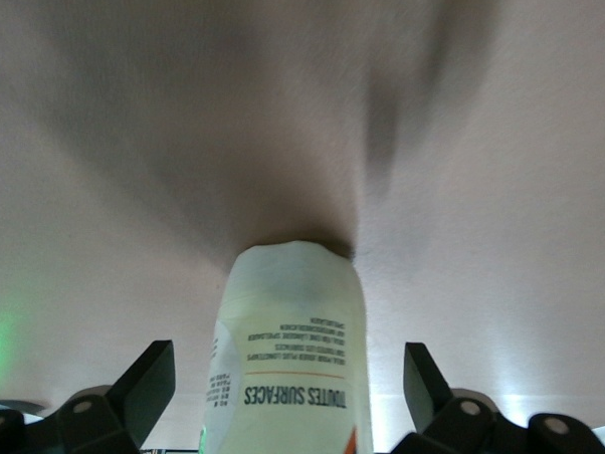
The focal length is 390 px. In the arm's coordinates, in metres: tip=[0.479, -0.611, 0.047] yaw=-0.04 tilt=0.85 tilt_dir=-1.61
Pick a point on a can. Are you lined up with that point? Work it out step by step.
Can: pixel (290, 353)
Going straight down, the gripper lands at: (292, 247)
Offset right in the picture: about 0.002 m
Offset up in the picture: about 0.020 m (measured parallel to the ground, though from here the point appears below the landing spot)
Picture right, in the arm's axes = (cos(yaw), sin(yaw)) = (cos(-0.04), sin(-0.04)) = (0.999, -0.040)
Picture up, in the arm's axes = (-sin(yaw), cos(yaw)) = (0.040, 0.999)
Move = offset right * picture right + offset up * picture up = 0.002 * (0.999, -0.040) + 0.020 * (0.040, 0.999) = (0.003, 0.020) m
Goal = tip + move = (0.479, -0.611) + (0.003, 0.020) = (0.482, -0.591) m
Length of the move = sqrt(0.003^2 + 0.020^2) = 0.02022 m
Lined up (within 0.02 m)? 0.02022 >= 0.02, so no
